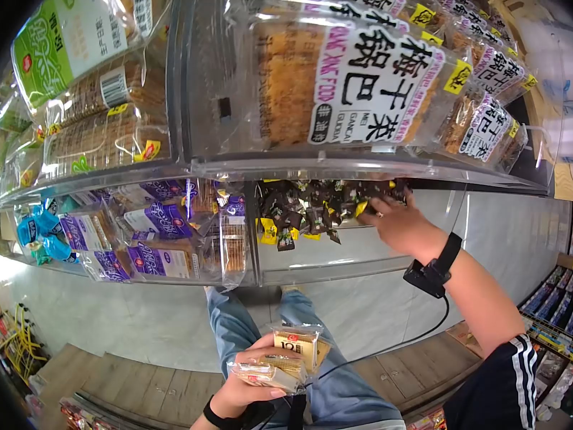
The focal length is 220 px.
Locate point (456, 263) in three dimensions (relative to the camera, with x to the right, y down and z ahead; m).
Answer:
(0.208, 0.060, 0.207)

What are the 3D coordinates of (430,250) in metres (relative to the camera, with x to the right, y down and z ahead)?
(0.187, 0.046, 0.242)

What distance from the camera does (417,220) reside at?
284 millimetres

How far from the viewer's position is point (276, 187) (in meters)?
0.341

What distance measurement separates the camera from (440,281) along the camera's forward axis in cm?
22.1

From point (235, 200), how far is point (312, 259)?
779mm

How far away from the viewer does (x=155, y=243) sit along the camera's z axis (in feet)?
0.741

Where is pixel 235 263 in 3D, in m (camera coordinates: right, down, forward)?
(-0.056, 0.052, 0.231)

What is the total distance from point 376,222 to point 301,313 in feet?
1.756

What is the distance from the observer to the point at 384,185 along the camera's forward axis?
372mm

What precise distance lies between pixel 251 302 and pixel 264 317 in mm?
98

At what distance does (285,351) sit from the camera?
20.0 cm

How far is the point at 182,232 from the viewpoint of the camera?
0.237 m

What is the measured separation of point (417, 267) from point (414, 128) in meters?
0.240

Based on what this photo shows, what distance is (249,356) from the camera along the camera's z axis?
0.197 m

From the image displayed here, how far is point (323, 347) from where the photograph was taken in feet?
0.711
